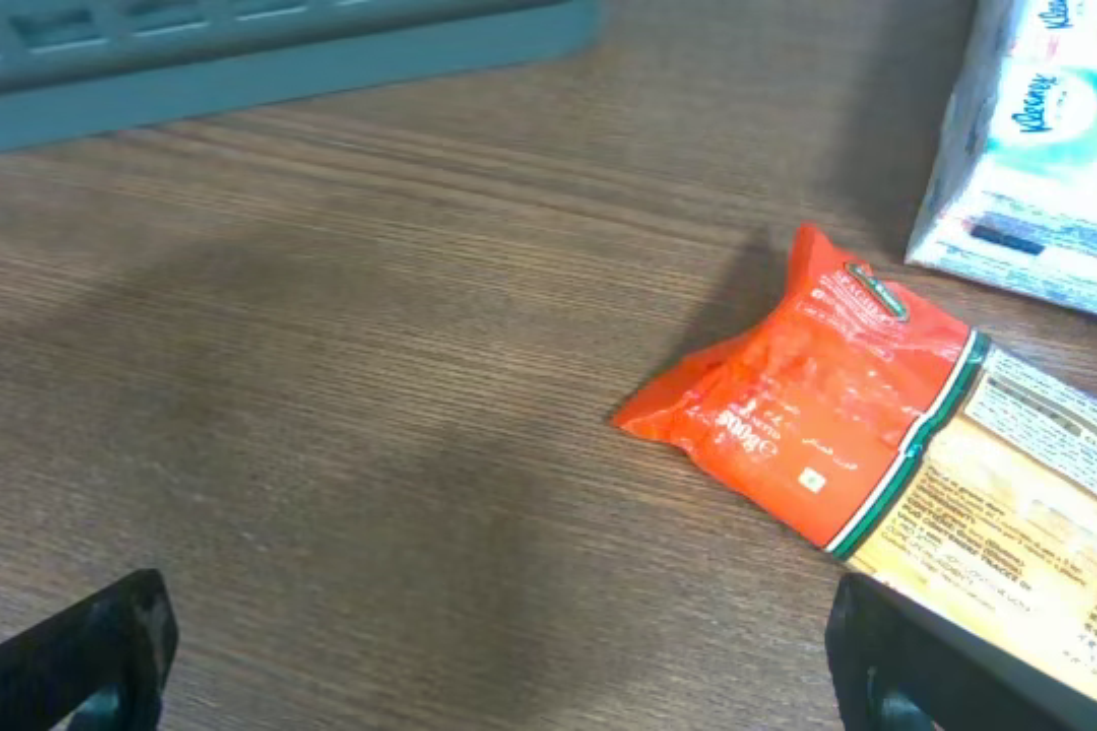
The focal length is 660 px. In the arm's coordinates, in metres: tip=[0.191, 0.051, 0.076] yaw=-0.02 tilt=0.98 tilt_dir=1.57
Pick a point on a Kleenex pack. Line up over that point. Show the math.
Kleenex pack: at (1039, 220)
Where the gripper would land: (507, 676)
Error right in the picture ≈ 0.160 m
Error up in the picture ≈ 0.122 m
Picture right, in the arm's axes = (cos(yaw), sin(yaw)) = (cos(-0.02), sin(-0.02)) = (1.000, -0.020)
Picture up, in the arm's axes = (-sin(yaw), cos(yaw)) = (0.020, 1.000)
Move = error right × picture right + error up × picture up = 0.160 × (1.000, -0.020) + 0.122 × (0.020, 1.000) = (0.162, 0.119) m
New position = tip + move = (0.191, 0.051) + (0.162, 0.119) = (0.353, 0.170) m
Distance to move = √(0.162² + 0.119²) = 0.201 m
Lined up before moving (within 0.02 m)? 0.201 ≥ 0.02, so no
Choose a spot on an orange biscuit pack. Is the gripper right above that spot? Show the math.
Orange biscuit pack: at (943, 466)
Where the gripper would land: (507, 676)
Error right in the picture ≈ 0.110 m
Error up in the picture ≈ 0.046 m
Picture right, in the arm's axes = (cos(yaw), sin(yaw)) = (cos(-0.02), sin(-0.02)) = (1.000, -0.020)
Picture up, in the arm's axes = (-sin(yaw), cos(yaw)) = (0.020, 1.000)
Move = error right × picture right + error up × picture up = 0.110 × (1.000, -0.020) + 0.046 × (0.020, 1.000) = (0.111, 0.044) m
New position = tip + move = (0.191, 0.051) + (0.111, 0.044) = (0.302, 0.095) m
Distance to move = √(0.111² + 0.044²) = 0.119 m
Lined up (within 0.02 m)? 0.119 ≥ 0.02, so no
